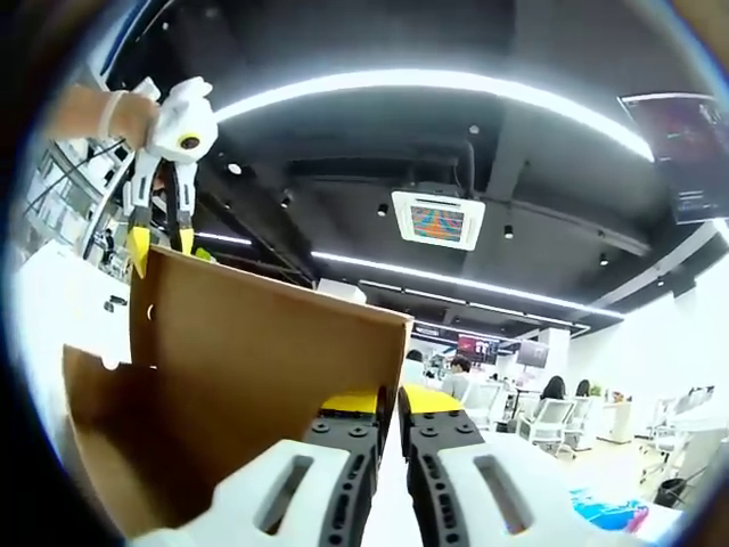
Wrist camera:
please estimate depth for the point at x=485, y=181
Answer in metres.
2.18 metres.
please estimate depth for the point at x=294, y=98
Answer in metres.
1.70 metres.
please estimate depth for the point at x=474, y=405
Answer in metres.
2.01 metres.
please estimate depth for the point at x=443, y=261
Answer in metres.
3.72 metres.
